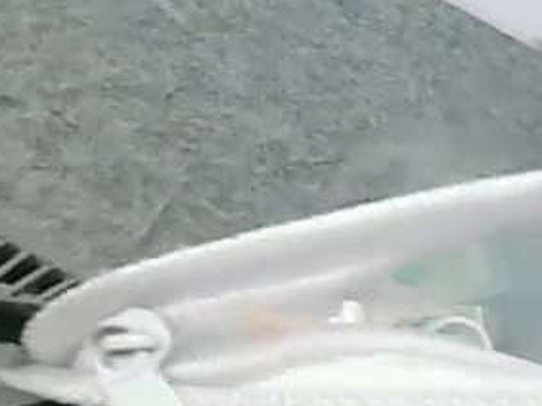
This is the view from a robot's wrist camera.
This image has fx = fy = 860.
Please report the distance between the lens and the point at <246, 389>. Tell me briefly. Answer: Close to 5.1 in.
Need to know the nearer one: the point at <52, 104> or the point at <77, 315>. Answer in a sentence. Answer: The closer one is the point at <77, 315>.
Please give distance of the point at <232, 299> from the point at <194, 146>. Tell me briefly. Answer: approx 9.1 in
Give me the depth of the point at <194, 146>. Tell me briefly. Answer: About 14.2 in from the camera.
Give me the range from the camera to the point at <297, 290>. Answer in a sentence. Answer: I'd estimate 5.4 in.
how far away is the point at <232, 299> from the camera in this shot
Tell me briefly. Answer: 5.3 in or so.
